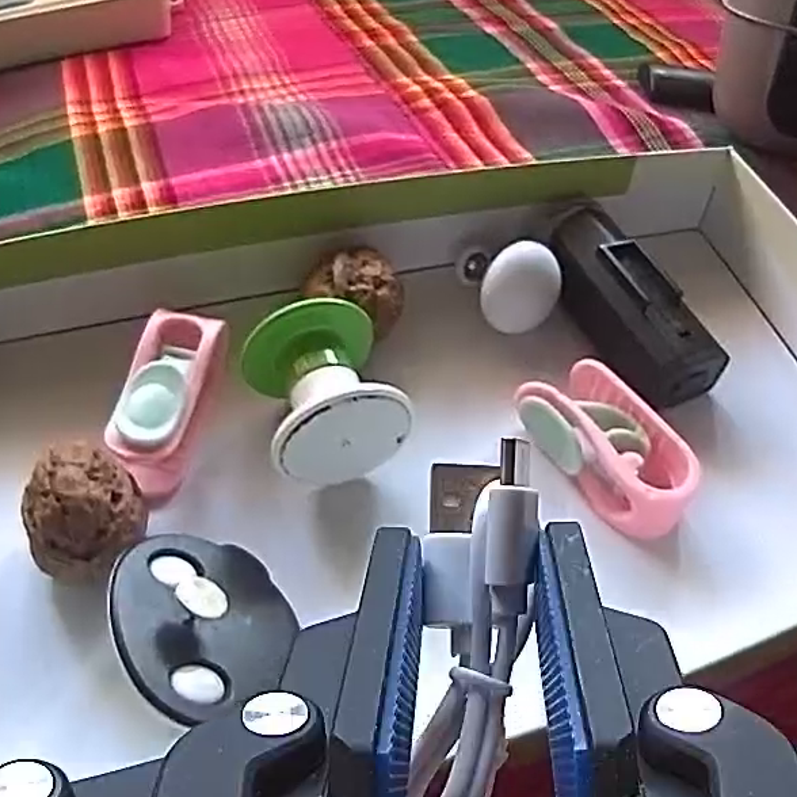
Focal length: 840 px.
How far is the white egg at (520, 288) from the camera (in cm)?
22.3
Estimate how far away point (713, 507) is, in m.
0.20
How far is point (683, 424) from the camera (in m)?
0.22
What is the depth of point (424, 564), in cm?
11.6
